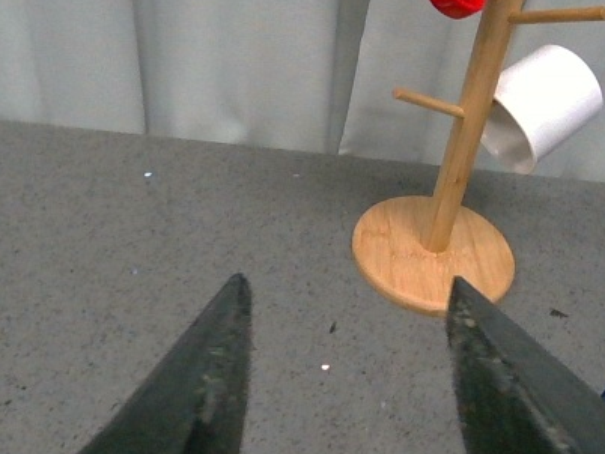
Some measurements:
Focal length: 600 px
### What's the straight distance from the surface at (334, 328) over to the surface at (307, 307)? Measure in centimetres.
2.6cm

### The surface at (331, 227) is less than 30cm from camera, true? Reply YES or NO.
NO

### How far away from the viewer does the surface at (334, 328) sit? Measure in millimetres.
430mm

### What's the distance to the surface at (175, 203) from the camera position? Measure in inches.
20.5in

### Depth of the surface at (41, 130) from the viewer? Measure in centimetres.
59.0cm

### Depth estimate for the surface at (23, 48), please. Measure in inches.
21.6in

